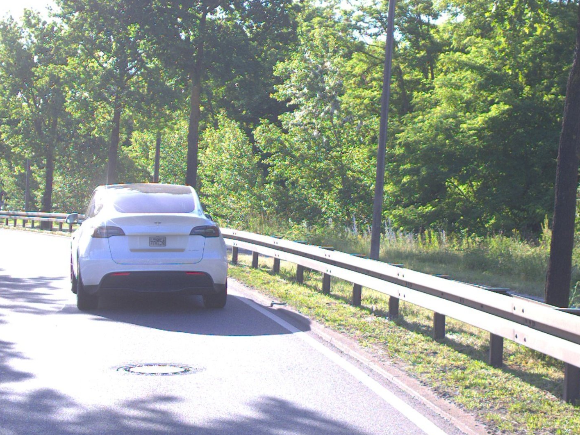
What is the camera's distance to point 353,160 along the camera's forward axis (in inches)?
1956

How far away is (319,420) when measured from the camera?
31.2 ft

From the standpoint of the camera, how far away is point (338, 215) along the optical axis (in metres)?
50.4

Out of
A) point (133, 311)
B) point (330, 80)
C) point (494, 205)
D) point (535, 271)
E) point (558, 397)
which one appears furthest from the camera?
point (330, 80)

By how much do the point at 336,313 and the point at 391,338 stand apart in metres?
2.39

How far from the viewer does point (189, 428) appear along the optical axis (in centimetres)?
911

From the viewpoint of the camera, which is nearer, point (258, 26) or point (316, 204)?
point (258, 26)

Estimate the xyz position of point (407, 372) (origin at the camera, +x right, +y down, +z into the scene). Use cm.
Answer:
(98, 128, 1171)

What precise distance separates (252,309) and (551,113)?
83.9 ft

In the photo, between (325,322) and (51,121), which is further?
(51,121)

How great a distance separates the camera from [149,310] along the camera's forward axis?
17.7 metres

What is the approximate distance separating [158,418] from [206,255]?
7556 mm

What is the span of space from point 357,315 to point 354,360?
362cm

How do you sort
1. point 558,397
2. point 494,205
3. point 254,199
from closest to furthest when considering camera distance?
point 558,397, point 494,205, point 254,199

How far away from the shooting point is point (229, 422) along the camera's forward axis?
9.29 meters

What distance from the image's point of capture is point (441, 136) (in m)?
41.7

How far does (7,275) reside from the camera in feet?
79.4

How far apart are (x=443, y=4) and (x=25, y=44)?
1725 centimetres

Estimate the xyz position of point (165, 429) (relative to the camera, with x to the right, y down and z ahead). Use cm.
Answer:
(-79, 135, 896)

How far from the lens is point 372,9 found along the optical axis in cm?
5677

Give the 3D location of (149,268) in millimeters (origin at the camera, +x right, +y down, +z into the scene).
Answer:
(-1680, 609, 16746)

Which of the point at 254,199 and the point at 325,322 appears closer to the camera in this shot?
the point at 325,322

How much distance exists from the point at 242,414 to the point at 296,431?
0.86m
